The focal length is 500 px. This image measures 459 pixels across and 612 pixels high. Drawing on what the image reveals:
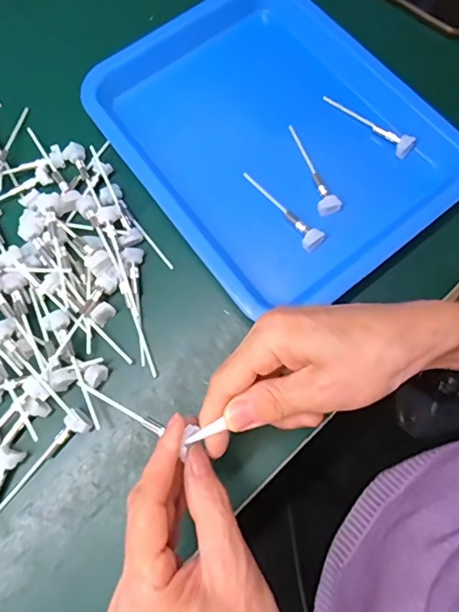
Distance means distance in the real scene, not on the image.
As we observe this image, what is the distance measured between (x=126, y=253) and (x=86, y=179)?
0.08m

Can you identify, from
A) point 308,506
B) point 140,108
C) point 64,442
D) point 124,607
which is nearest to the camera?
point 124,607

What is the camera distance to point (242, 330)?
383mm

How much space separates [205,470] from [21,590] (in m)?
0.16

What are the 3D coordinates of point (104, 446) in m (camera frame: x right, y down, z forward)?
(-0.086, 0.093, 0.370)

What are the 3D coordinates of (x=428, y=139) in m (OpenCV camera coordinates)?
(0.164, -0.138, 0.389)

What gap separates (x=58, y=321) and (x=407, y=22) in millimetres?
415

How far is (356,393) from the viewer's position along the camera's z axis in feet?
0.85

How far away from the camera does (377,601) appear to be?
403 mm

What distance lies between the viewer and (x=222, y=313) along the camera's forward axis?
38.6 centimetres

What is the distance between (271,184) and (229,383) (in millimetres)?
242

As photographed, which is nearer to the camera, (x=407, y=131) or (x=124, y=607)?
(x=124, y=607)

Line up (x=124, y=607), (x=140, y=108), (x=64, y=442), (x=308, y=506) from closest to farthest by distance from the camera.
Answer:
(x=124, y=607)
(x=64, y=442)
(x=140, y=108)
(x=308, y=506)

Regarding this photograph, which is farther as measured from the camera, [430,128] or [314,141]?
[314,141]

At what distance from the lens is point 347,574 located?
0.44m

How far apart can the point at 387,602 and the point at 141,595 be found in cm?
22.9

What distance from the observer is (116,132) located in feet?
1.29

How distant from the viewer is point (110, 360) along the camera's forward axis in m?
0.38

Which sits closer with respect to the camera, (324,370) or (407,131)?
(324,370)

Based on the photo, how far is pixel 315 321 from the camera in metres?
0.27

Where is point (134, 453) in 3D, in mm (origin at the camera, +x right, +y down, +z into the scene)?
(-65, 96, 365)

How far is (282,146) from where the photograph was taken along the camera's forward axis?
1.506ft

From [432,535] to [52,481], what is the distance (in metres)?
0.27
